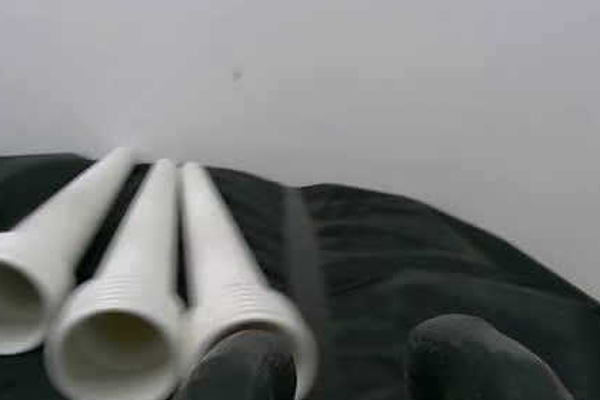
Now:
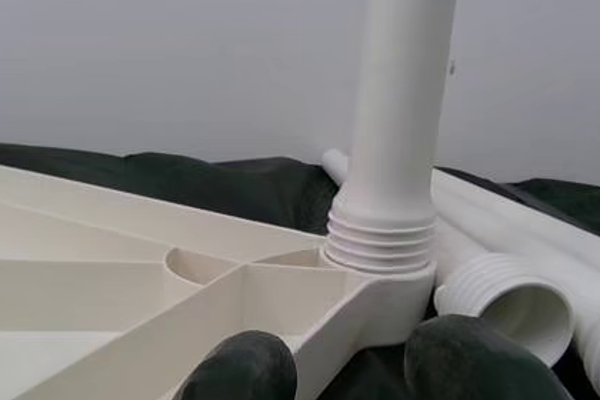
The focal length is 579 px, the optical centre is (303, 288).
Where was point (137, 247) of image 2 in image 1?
out of view
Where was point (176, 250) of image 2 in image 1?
out of view
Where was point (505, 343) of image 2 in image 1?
on the gripper
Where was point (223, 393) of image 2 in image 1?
on the gripper
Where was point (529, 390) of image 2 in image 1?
on the gripper
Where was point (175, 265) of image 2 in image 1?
out of view
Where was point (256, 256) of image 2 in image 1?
out of view
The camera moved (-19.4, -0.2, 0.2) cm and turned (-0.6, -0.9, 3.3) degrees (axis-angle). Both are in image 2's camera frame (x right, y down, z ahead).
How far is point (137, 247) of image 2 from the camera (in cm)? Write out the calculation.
Match in image 1: out of view, so can't triangulate
Depth ≈ 28.3 cm
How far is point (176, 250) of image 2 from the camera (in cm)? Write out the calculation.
Match in image 1: out of view, so can't triangulate
Depth ≈ 27.9 cm
